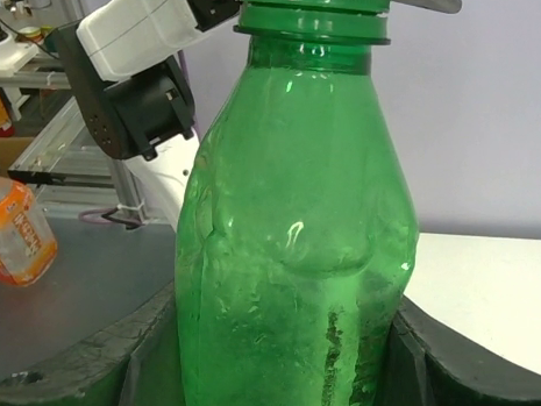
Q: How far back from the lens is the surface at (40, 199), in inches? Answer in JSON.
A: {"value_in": 37.3}
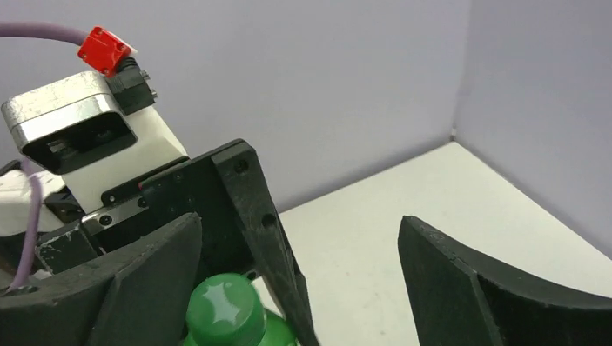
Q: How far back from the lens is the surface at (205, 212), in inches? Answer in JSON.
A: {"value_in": 8.4}
